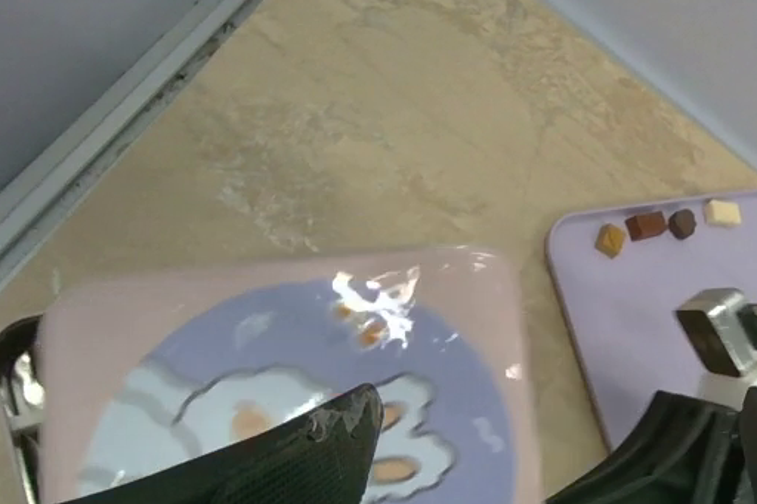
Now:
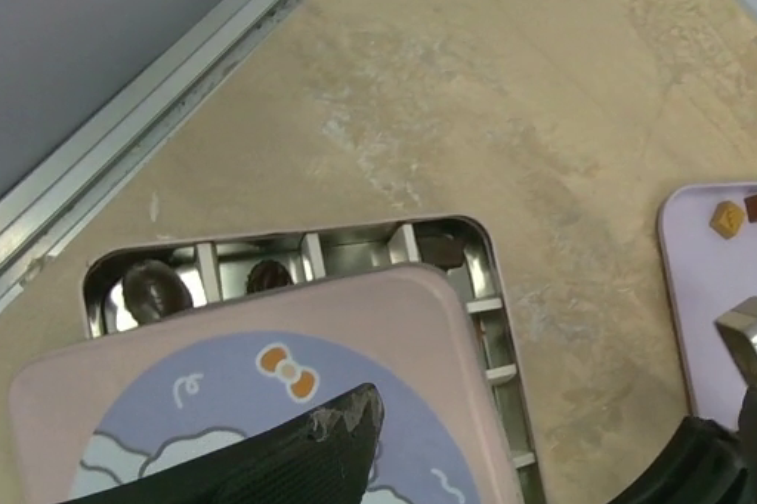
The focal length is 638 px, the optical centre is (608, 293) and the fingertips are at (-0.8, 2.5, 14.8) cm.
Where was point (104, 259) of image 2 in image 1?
[9, 329]
